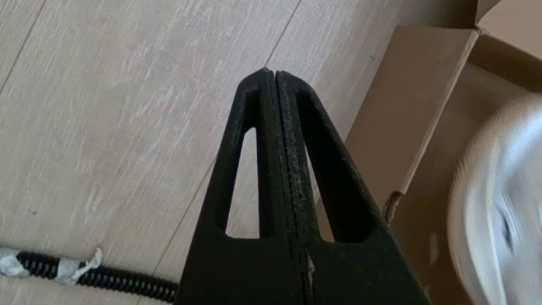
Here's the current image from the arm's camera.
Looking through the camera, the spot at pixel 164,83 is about 457 mm away.
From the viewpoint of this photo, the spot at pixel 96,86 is 443 mm away.
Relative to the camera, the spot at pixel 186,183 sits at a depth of 487 mm.
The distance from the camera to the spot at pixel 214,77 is 467 mm.
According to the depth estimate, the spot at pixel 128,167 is 469 mm from the camera.
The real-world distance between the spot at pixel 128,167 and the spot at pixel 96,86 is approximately 82 mm.
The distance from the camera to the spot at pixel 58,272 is 471 mm.
